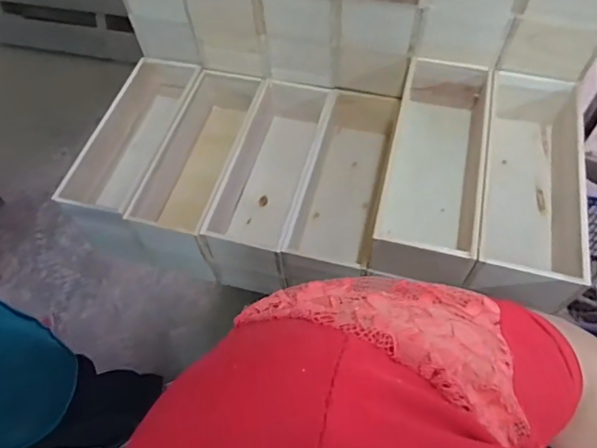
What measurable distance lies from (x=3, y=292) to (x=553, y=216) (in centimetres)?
137.0

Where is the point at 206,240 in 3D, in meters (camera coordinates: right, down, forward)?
(-0.141, 0.026, 0.743)

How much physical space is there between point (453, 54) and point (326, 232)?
341mm

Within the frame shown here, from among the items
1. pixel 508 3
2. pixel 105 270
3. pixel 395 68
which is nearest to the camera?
pixel 508 3

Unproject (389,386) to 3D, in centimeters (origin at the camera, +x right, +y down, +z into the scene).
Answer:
(2.7, 4.8, 14.3)

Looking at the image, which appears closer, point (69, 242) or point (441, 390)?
point (441, 390)

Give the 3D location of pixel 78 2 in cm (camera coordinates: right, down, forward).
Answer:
(-92.7, -93.2, 201.9)

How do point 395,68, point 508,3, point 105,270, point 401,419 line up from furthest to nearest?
point 105,270, point 395,68, point 508,3, point 401,419

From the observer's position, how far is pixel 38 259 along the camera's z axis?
4.607 feet

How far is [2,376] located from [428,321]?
85.7 centimetres

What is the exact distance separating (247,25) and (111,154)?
334 millimetres

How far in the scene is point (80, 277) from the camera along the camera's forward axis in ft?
4.45

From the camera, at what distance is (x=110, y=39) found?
71.44 inches

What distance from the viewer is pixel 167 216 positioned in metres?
0.82

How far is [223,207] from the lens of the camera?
0.78 metres

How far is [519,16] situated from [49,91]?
163.9cm

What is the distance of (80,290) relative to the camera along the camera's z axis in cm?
135.3

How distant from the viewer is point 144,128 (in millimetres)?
939

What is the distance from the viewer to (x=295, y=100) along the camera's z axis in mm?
889

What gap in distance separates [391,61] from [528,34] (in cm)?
20.0

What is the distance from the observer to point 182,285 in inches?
53.46

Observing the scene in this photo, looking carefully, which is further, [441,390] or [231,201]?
[231,201]

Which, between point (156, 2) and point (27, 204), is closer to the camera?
point (156, 2)
